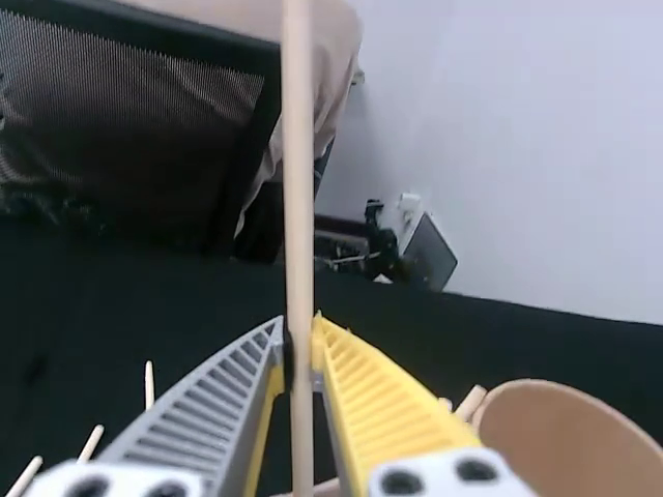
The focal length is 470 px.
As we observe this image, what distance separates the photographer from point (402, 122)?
1.553 meters

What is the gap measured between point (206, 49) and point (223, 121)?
4.45 inches

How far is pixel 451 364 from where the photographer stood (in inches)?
18.43

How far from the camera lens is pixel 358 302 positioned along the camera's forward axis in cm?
51.1

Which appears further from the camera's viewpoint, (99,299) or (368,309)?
(368,309)

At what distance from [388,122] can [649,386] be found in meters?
1.188

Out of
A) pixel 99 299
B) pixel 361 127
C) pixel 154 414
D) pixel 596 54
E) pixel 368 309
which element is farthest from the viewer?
pixel 361 127

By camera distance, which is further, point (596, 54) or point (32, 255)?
point (596, 54)

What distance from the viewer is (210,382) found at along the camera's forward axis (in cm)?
9.6

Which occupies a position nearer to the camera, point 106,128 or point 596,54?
point 106,128

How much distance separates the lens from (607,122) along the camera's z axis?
2.860 feet

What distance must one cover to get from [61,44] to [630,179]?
88.3 cm

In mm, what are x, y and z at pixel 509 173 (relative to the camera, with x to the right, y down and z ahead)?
(444, -163, 1113)

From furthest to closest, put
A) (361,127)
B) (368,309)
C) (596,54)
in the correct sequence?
(361,127), (596,54), (368,309)

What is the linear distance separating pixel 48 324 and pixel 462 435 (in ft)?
1.207

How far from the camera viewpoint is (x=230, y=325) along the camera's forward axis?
0.415m

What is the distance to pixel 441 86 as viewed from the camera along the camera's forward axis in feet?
4.491

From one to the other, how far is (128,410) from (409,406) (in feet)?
0.951

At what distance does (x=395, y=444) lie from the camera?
3.27 inches

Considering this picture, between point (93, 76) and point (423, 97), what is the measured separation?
1168 millimetres

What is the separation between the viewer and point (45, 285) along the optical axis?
0.395 metres

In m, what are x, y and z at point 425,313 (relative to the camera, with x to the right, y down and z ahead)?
(0.117, 0.079, 0.527)

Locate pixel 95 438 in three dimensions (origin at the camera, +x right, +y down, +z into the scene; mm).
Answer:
(-143, 125, 302)
